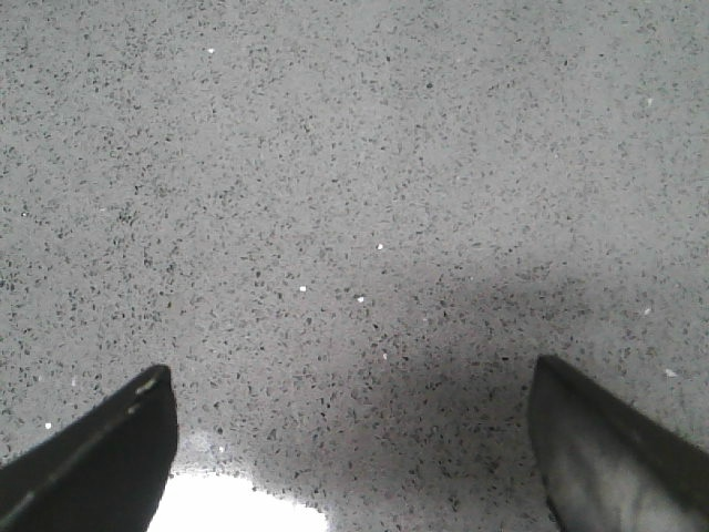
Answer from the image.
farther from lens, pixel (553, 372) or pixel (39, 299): Pixel (39, 299)
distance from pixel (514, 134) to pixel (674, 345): 125 mm
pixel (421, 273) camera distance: 262 mm
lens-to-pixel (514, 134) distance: 282 mm
